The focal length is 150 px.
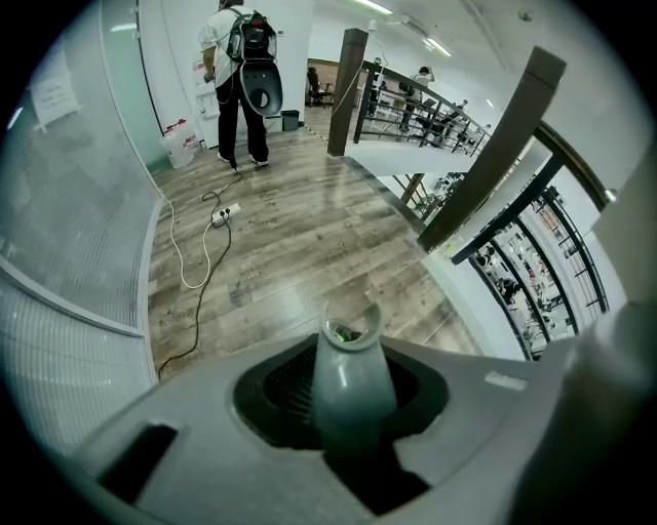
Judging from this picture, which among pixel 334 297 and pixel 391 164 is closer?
pixel 334 297

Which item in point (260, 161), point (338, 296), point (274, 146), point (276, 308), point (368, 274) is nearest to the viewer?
point (276, 308)

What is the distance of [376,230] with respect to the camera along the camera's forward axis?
3.620 ft

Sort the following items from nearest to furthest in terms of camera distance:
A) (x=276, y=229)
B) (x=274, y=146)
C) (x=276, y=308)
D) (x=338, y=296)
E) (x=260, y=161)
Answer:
(x=276, y=308), (x=338, y=296), (x=276, y=229), (x=260, y=161), (x=274, y=146)

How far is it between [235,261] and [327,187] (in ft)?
3.176

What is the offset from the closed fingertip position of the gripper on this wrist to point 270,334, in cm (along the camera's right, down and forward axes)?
(-30.6, 31.1, 56.9)

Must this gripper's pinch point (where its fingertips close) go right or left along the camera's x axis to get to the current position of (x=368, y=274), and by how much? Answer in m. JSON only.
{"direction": "right", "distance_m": 0.205}

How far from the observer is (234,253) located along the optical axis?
86.9cm

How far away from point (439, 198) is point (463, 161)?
1.816 metres

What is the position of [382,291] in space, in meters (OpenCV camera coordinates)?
(0.289, 0.186, 0.865)

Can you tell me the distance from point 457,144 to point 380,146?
2.650m

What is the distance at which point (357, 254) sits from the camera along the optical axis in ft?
3.190

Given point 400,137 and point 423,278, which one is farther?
point 400,137

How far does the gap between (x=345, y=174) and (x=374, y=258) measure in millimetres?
984

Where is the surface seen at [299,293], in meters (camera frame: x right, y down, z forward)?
(-0.175, 0.181, 0.801)

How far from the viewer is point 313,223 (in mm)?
1062

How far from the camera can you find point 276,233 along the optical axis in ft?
3.221

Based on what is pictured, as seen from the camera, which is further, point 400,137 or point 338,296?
point 400,137

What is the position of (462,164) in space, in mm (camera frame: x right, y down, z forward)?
(3533, -2593, 3085)

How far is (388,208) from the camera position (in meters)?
1.254

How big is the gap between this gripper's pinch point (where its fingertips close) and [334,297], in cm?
72.0

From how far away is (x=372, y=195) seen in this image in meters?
1.319

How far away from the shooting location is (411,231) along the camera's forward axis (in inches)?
45.29

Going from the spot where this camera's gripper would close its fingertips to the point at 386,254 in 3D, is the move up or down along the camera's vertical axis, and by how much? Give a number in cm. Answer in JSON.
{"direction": "up", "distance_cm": 8.6}

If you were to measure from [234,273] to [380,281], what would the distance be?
85.4 cm

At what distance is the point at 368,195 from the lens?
4.303 feet

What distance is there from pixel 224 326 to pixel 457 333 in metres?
1.345
